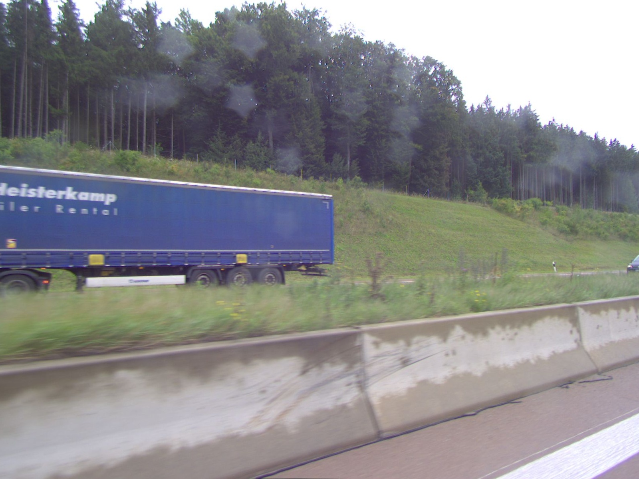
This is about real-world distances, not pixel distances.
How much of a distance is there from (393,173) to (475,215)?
15482 millimetres

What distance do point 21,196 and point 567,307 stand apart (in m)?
13.5

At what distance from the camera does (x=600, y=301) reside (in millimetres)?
5633

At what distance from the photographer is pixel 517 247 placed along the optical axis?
1982 inches

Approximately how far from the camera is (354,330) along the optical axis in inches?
129

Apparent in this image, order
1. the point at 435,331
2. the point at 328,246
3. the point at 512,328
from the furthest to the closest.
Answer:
the point at 328,246 → the point at 512,328 → the point at 435,331

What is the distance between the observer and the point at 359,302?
13.0ft

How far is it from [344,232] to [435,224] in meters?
35.6

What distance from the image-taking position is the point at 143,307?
3144 mm

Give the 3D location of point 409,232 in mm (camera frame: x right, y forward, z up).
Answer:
(10061, 44514, 688)

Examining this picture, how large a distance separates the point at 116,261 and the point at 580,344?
12.4 meters

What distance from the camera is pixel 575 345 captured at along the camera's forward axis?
507 cm

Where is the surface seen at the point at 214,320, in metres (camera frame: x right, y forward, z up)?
(-0.76, 2.80, -0.56)

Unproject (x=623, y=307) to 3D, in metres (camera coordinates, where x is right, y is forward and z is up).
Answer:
(4.42, 5.97, -0.95)

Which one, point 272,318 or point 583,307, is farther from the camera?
point 583,307

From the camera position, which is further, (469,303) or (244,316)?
(469,303)

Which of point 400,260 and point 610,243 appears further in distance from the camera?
point 610,243

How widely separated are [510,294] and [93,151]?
43.0m

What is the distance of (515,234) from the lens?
56.7 m

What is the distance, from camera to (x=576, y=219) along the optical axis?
2991 inches

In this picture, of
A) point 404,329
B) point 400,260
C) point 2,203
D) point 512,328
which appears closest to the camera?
point 404,329

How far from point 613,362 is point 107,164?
4239 cm

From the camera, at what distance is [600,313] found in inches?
221
